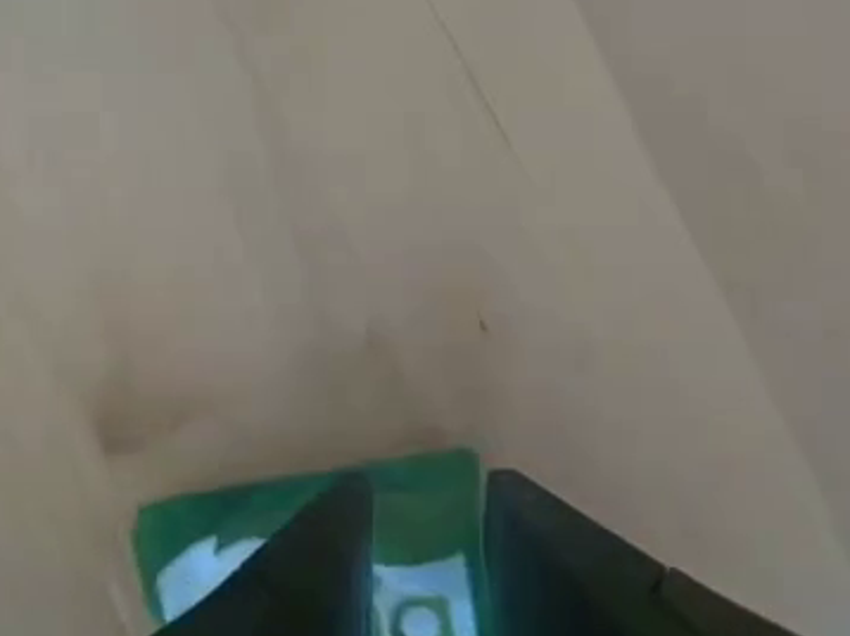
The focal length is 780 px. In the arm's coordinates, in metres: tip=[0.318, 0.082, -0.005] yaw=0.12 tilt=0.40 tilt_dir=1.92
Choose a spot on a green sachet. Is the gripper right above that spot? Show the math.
Green sachet: pixel (423, 582)
Where the gripper would land: (432, 509)
Offset right in the image ~ -0.001 m
Offset up in the image ~ -0.011 m
Image right, in the arm's axes = (cos(yaw), sin(yaw)) = (cos(0.12), sin(0.12)) = (0.993, 0.120)
Image up, in the arm's axes = (-sin(yaw), cos(yaw)) = (-0.120, 0.993)
Move = offset right * image right + offset up * image up = -0.001 * (0.993, 0.120) + (-0.011) * (-0.120, 0.993) = (0.000, -0.011) m
Target = tip + move = (0.318, 0.082) + (0.000, -0.011) = (0.318, 0.071) m
Length of the move = sqrt(0.000**2 + (-0.011)**2) = 0.011 m
Lined up (within 0.02 m)? 0.011 < 0.02, so yes
